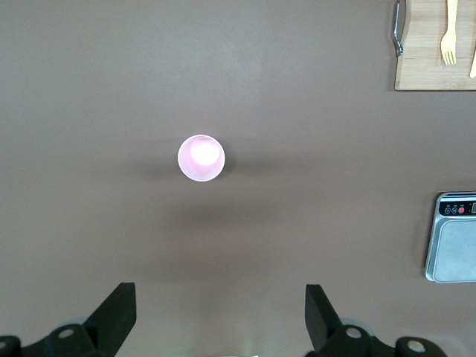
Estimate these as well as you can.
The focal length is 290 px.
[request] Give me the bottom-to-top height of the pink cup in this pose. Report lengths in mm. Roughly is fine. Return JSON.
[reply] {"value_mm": 58}
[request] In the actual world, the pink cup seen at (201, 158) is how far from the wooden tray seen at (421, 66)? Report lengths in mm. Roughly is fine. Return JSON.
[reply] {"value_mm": 443}
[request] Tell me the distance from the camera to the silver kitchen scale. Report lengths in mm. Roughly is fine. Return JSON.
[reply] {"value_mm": 596}
